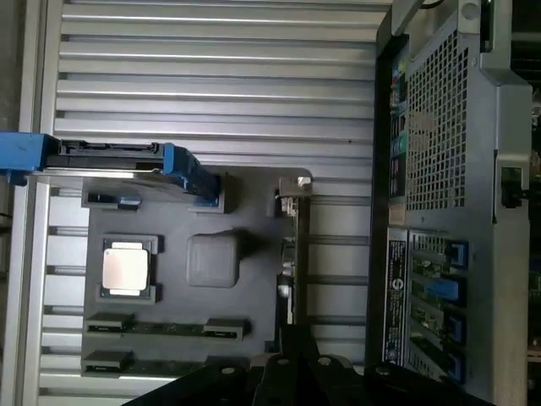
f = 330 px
How far is the bracket @ (292, 181) located from the point at (514, 143) (cm)? Round it.
Answer:
I get 12 centimeters.
Estimate, in the real 3D scene, the distance from the point at (349, 205) to the point at (96, 225). I need it in cm. Round it.
Answer:
Looks like 25 centimeters.
How far into the scene is the bracket @ (292, 181), counting from the camera (cm)? Round it.
Answer:
Maybe 21 centimeters.
Distance of the point at (255, 196) from the lens (cm)? Round it.
Answer:
Roughly 33 centimeters from the viewpoint.
camera to the point at (96, 225) distance pls
I need it in cm. Round it.
Answer:
Somewhere near 33 centimeters.
Of the two, the point at (397, 132) and the point at (514, 143), which one is farther back?
Answer:
The point at (397, 132), it's more distant.
quick check: the point at (374, 337) or the point at (513, 144) closer to cam?
Answer:
I'd say the point at (513, 144).
